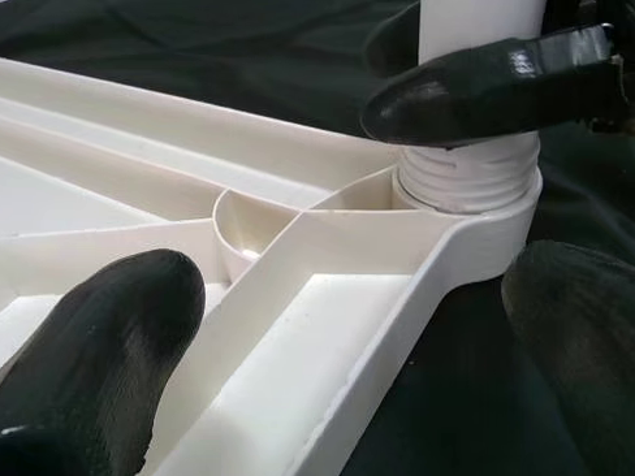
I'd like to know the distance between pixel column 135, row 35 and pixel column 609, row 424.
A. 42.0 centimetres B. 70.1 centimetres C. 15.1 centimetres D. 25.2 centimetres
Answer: A. 42.0 centimetres
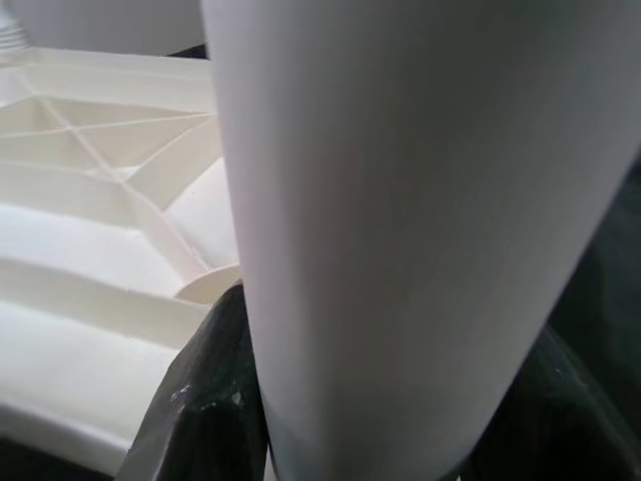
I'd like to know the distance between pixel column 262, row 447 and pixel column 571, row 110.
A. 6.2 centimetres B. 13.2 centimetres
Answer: A. 6.2 centimetres
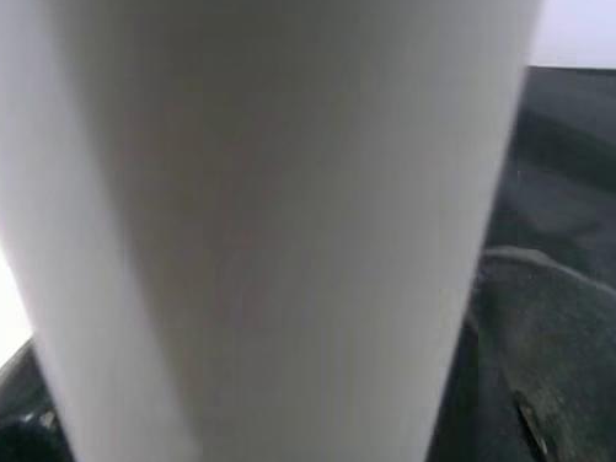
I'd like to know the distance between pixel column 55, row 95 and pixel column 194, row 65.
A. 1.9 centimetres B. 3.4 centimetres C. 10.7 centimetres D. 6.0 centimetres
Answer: B. 3.4 centimetres
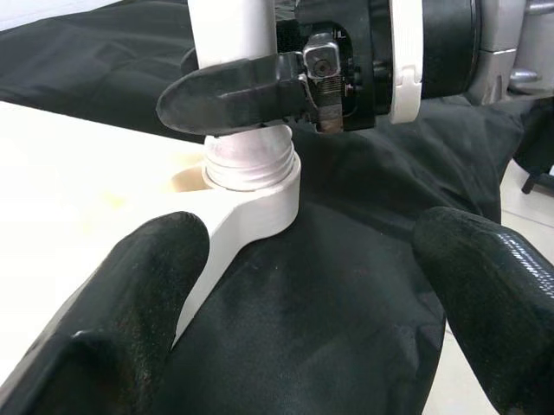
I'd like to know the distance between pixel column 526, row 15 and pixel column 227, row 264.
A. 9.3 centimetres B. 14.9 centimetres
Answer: B. 14.9 centimetres
